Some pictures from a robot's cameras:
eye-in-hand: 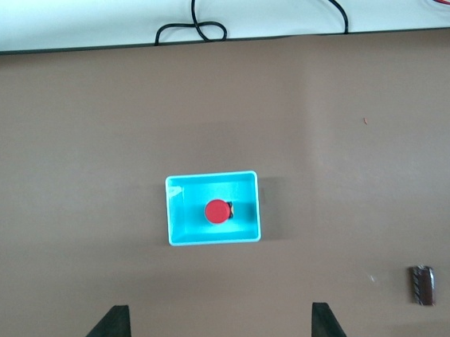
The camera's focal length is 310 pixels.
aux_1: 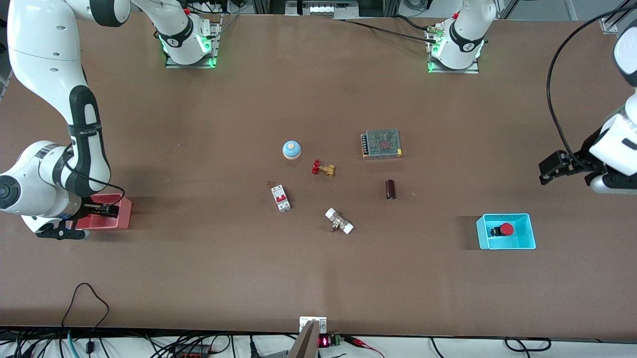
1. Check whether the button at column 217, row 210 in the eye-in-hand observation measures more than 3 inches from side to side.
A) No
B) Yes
A)
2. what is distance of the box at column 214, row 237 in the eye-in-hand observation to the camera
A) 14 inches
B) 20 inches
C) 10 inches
B)
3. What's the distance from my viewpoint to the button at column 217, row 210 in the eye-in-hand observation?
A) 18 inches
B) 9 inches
A)
